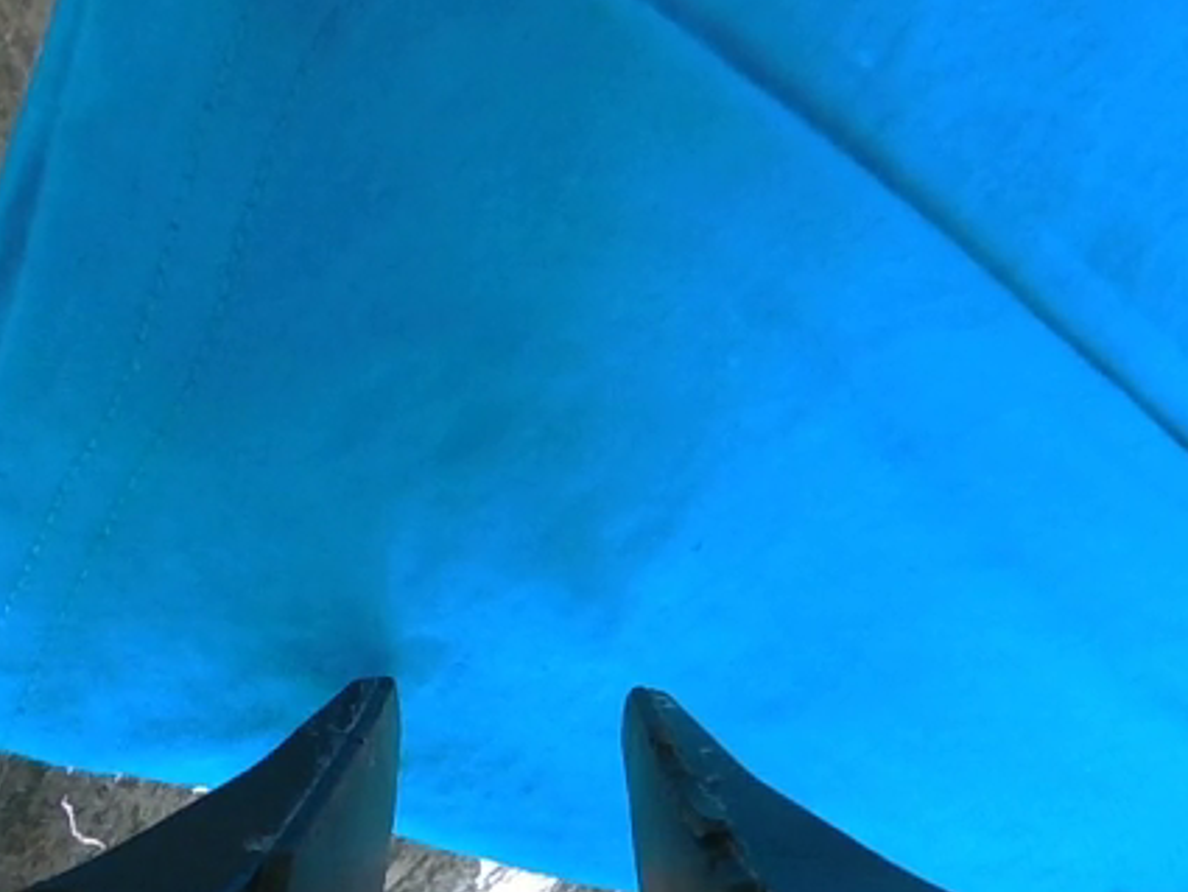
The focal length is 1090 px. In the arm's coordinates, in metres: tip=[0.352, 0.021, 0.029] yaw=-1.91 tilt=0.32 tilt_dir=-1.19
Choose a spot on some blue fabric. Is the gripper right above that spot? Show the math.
Blue fabric: at (845, 314)
Going straight down, the gripper lands at: (489, 650)
Error right in the picture: about 0.047 m
Error up in the picture: about 0.048 m
Picture right, in the arm's axes = (cos(yaw), sin(yaw)) = (cos(-1.91), sin(-1.91)) = (-0.333, -0.943)
Picture up, in the arm's axes = (-sin(yaw), cos(yaw)) = (0.943, -0.333)
Move = error right * picture right + error up * picture up = 0.047 * (-0.333, -0.943) + 0.048 * (0.943, -0.333) = (0.030, -0.060) m
New position = tip + move = (0.352, 0.021) + (0.030, -0.060) = (0.382, -0.039) m
Distance to move = sqrt(0.030^2 + (-0.060)^2) = 0.067 m
Lined up (within 0.02 m)? 0.067 >= 0.02, so no
